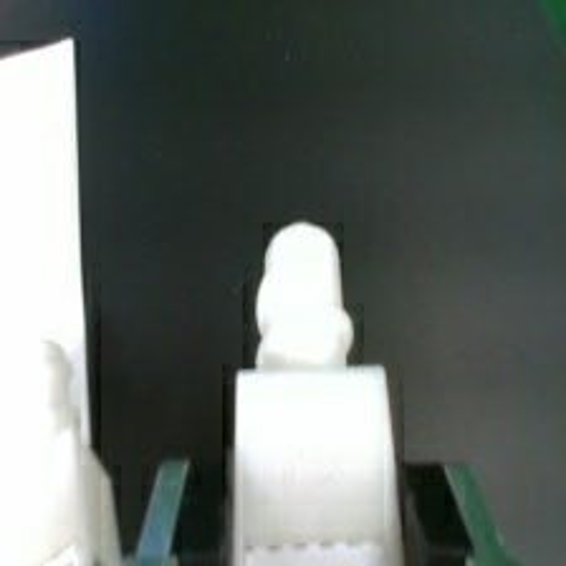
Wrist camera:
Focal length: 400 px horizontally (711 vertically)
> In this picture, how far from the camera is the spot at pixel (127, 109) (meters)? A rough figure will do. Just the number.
0.18
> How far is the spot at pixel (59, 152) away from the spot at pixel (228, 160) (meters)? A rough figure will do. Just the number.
0.07
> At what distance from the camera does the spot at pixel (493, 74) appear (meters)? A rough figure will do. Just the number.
0.19
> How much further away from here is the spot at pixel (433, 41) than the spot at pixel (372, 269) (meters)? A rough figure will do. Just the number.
0.04
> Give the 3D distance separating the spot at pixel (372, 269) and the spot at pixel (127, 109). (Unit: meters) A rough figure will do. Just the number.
0.11
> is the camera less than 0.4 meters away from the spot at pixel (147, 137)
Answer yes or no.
yes
